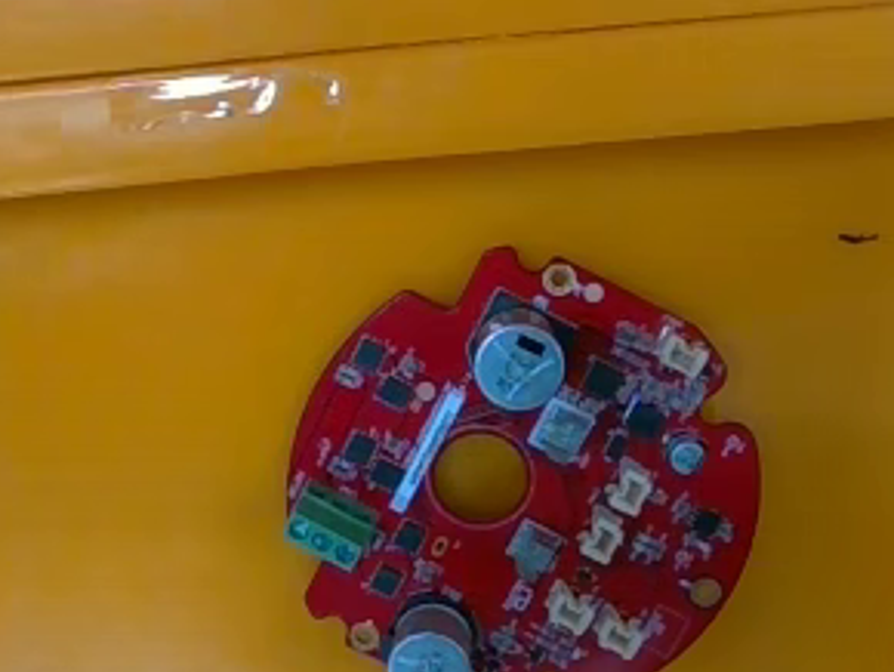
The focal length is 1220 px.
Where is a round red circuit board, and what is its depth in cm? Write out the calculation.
Location: (627, 525)
Endpoints: (316, 391), (720, 604)
Span in pixels = √((720 - 316)² + (604 - 391)²) = 457 px
Physical span ≈ 9.0 cm
Distance = focal length × physical span / span in pixels = 1220 × 9.0 / 457 = 24.0 cm
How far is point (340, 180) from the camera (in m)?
0.231
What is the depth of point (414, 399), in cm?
23.8
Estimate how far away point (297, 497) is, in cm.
24.4
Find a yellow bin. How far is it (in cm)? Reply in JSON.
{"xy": [10, 10], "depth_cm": 15.9}
